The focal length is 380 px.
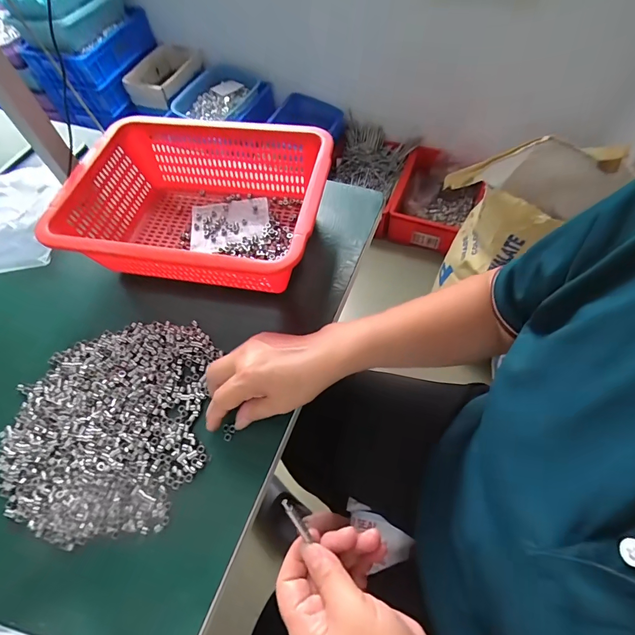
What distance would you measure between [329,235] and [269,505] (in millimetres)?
711

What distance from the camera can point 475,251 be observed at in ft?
3.33

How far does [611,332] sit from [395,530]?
1.448 ft

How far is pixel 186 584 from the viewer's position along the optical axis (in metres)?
0.33

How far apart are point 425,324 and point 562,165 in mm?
717

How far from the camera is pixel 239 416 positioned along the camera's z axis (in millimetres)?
375

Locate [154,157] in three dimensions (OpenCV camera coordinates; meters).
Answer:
(-0.237, -0.234, 0.548)

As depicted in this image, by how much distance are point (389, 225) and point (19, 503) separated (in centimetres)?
140.1

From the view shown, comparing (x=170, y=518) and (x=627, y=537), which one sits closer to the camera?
(x=627, y=537)

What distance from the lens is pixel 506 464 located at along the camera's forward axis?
0.825ft

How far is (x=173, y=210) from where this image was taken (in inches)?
21.74

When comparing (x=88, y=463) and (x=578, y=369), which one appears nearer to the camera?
(x=578, y=369)

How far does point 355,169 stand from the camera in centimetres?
158.8

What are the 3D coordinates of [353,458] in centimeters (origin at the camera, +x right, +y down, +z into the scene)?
(5.7, 22.6, 60.3)

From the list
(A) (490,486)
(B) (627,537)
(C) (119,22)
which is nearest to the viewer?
(B) (627,537)

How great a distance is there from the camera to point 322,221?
1.735 ft

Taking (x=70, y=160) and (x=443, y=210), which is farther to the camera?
(x=443, y=210)

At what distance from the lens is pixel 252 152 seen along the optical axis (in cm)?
51.6

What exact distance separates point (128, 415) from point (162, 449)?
0.05m

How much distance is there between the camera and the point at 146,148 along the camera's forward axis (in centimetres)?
53.9

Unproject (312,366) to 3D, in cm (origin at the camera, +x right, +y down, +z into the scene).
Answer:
(-0.4, 4.5, 34.3)

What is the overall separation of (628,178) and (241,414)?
3.389ft

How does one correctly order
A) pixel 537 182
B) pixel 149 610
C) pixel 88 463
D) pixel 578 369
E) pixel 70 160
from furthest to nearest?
pixel 537 182 → pixel 70 160 → pixel 88 463 → pixel 149 610 → pixel 578 369
